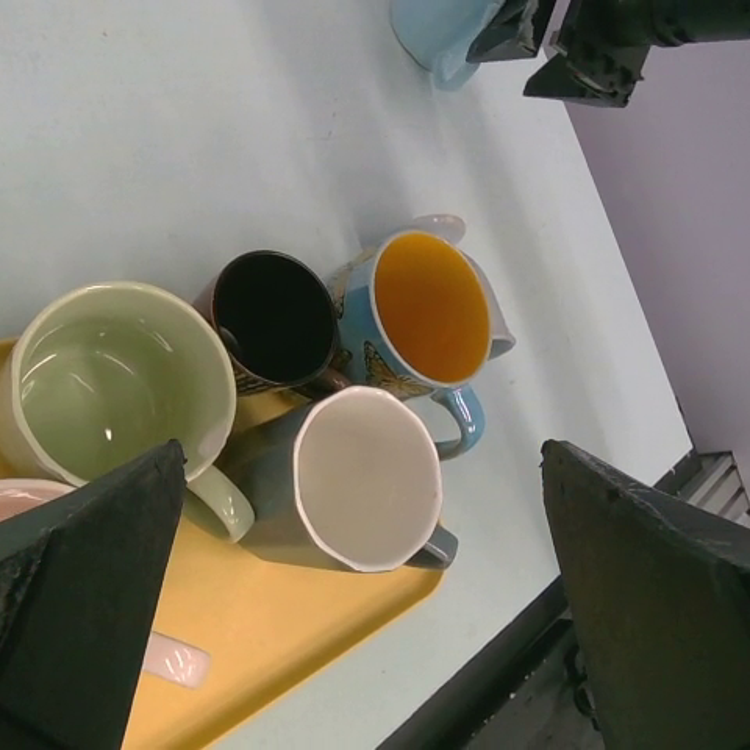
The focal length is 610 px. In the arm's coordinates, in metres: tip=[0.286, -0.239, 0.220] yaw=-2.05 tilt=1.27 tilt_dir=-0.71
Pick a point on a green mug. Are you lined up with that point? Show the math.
Green mug: at (117, 371)
Spot straight below the gripper: (119, 515)
Error right in the picture ~ -0.013 m
Error up in the picture ~ 0.072 m
Picture right, in the arm's axes = (cos(yaw), sin(yaw)) = (cos(-2.05), sin(-2.05)) = (-0.461, -0.887)
Picture up, in the arm's axes = (-sin(yaw), cos(yaw)) = (0.887, -0.461)
Move = error right * picture right + error up * picture up = -0.013 * (-0.461, -0.887) + 0.072 * (0.887, -0.461) = (0.070, -0.022) m
New position = tip + move = (0.286, -0.239) + (0.070, -0.022) = (0.356, -0.261) m
Distance to move = sqrt(0.070**2 + (-0.022)**2) = 0.073 m
Lined up (within 0.02 m)? 0.073 >= 0.02, so no
